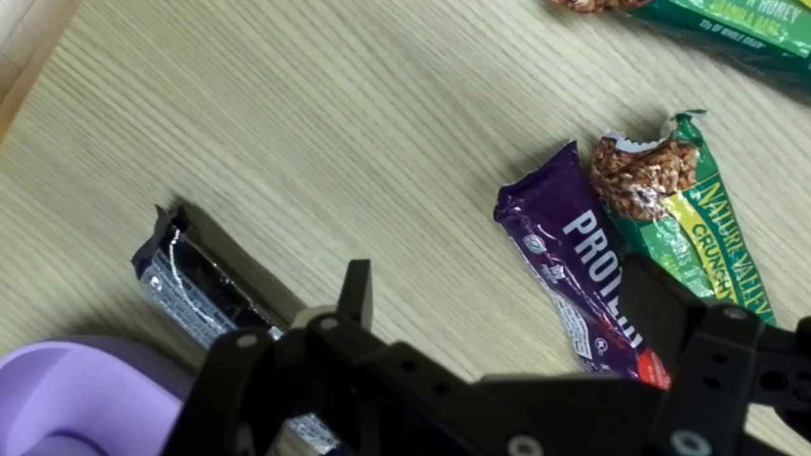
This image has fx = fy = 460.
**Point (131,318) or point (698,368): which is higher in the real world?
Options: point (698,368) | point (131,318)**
point (698,368)

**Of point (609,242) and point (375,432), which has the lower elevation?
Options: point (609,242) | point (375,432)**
point (609,242)

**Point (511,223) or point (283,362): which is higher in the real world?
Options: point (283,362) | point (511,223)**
point (283,362)

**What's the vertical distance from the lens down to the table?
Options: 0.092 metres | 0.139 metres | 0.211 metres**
0.211 metres

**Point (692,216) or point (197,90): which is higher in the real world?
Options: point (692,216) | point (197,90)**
point (692,216)

